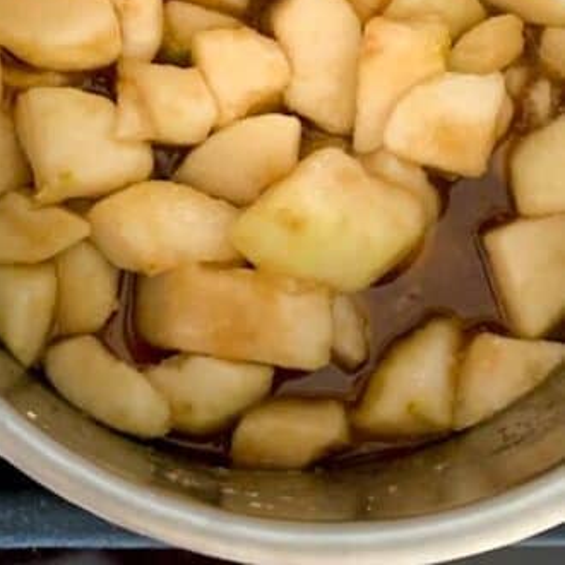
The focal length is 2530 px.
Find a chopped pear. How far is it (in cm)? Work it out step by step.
Pixel: (237, 315)
Edge pixels: (137, 302), (331, 329)
Apparent size = sqrt((331 - 137)^2 + (329 - 302)^2) = 196 px
True size ≈ 4.0 cm
Depth = focal length * true size / apparent size = 2530 * 4.0 / 196 = 51.6 cm
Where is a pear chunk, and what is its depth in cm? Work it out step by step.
Pixel: (331, 223)
Edge pixels: (230, 230), (425, 221)
Apparent size = sqrt((425 - 230)^2 + (230 - 221)^2) = 195 px
True size ≈ 4.0 cm
Depth = focal length * true size / apparent size = 2530 * 4.0 / 195 = 51.9 cm
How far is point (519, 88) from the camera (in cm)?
54.1
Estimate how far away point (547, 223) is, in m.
0.531
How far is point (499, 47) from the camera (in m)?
0.534
